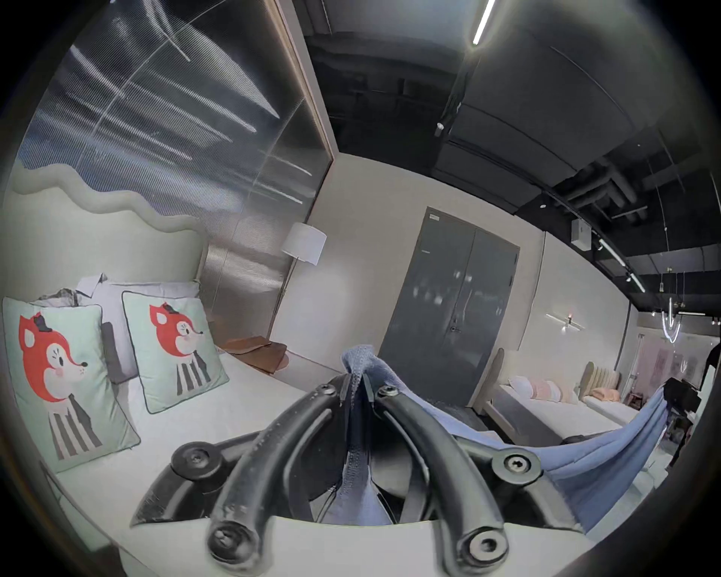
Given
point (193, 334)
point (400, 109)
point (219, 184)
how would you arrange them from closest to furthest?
point (193, 334)
point (219, 184)
point (400, 109)

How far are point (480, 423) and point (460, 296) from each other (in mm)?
1658

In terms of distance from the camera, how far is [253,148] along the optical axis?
1.18 metres

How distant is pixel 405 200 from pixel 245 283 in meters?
2.08

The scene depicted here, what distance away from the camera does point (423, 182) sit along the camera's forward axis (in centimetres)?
251.3

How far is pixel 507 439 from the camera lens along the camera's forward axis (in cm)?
153.0

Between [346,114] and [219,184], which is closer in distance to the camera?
[219,184]

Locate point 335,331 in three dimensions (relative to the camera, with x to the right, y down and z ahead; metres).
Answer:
(-0.308, 0.528, 2.527)

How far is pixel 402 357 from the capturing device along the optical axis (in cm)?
249.1

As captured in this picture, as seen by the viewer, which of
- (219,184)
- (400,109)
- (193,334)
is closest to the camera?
(193,334)

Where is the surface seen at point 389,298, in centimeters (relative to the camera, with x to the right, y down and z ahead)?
(33.3, 12.2, 251.0)

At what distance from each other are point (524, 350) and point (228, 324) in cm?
356.8

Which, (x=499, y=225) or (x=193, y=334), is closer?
(x=193, y=334)

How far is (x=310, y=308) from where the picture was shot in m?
2.54

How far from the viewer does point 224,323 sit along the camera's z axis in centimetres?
153.4

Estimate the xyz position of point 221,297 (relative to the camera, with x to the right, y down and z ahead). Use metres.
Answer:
(-1.076, 0.074, 1.425)

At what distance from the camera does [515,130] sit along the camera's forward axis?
1.17 m

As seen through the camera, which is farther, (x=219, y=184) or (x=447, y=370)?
(x=447, y=370)

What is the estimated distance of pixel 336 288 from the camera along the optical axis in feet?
8.32

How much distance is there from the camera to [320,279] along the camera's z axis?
2545 millimetres

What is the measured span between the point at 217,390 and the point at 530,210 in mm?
3926

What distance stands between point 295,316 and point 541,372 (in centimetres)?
342.8

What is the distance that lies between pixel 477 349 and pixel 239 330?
9.073ft
